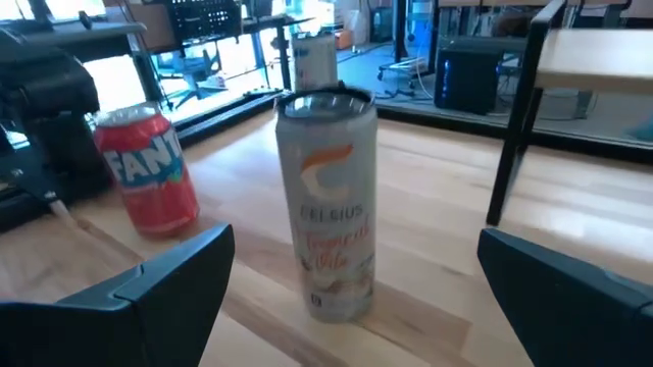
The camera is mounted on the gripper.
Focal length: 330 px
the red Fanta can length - 13 centimetres
